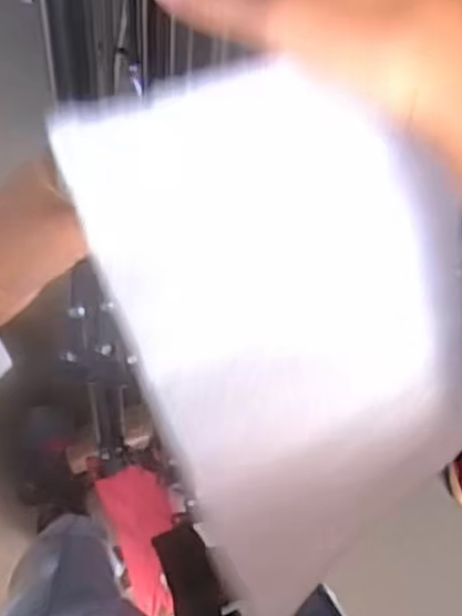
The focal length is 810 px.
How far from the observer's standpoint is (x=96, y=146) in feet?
0.700

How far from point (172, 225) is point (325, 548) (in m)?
0.105

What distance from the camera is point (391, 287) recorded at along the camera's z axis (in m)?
0.262

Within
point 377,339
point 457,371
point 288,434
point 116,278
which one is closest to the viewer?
point 116,278

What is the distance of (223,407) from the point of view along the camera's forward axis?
218 mm

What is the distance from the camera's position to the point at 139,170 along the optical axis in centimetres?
21.8

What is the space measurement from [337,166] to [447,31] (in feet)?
0.162

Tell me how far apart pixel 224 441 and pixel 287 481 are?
2.7cm

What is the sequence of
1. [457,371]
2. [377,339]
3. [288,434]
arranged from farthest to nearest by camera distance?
1. [457,371]
2. [377,339]
3. [288,434]

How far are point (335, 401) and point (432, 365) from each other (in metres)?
0.048

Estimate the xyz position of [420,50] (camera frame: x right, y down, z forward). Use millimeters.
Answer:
(53, -73, 227)

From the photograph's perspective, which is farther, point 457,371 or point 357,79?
point 457,371

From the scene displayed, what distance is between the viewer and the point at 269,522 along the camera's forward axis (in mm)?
223

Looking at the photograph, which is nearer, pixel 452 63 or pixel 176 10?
pixel 452 63

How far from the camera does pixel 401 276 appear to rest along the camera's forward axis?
0.263 metres

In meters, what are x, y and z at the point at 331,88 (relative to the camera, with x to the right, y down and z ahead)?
(0.031, -0.067, 0.248)

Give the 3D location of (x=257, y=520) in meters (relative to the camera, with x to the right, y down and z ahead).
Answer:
(0.007, 0.058, 0.220)

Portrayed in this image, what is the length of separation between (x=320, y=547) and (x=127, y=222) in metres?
0.109

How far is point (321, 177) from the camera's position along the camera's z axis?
0.806 ft

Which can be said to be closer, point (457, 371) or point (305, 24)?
point (305, 24)

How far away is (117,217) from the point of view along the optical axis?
0.209m

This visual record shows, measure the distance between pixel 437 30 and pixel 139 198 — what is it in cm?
9.7

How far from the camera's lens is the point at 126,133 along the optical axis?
22.1cm
